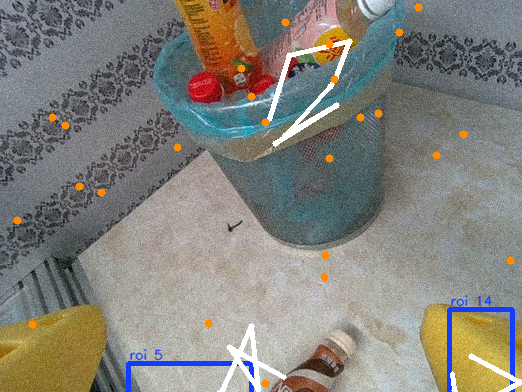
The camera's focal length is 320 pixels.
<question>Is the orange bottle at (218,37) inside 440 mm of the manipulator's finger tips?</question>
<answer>Yes.</answer>
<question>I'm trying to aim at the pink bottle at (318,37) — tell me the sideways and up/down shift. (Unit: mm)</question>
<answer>Right: 55 mm / up: 79 mm.</answer>
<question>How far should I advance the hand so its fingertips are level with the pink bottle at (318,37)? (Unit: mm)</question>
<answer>270 mm.</answer>
